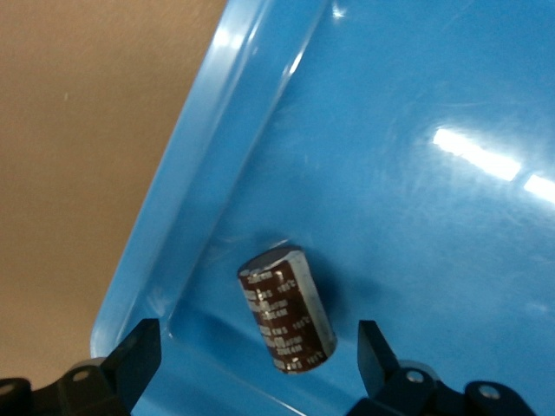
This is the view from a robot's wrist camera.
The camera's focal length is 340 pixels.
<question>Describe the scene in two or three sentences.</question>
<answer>A dark brown cylindrical capacitor with pale printed markings lies in a shiny blue tray. The tray rests on a plain tan surface, and bright light reflects off it at the right. Two black gripper fingers reach in from the bottom of the view.</answer>
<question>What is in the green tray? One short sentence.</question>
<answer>The tray is actually blue, and it holds a brown cylindrical capacitor.</answer>
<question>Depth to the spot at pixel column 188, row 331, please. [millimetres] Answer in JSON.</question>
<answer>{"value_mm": 172}</answer>
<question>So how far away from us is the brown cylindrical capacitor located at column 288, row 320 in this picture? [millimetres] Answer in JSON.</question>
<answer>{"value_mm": 130}</answer>
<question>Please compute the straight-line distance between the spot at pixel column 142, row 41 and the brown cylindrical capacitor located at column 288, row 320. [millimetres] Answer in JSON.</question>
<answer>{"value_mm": 134}</answer>
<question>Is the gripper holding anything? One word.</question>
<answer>No</answer>
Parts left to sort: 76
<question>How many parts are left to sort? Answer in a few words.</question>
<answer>76 parts</answer>
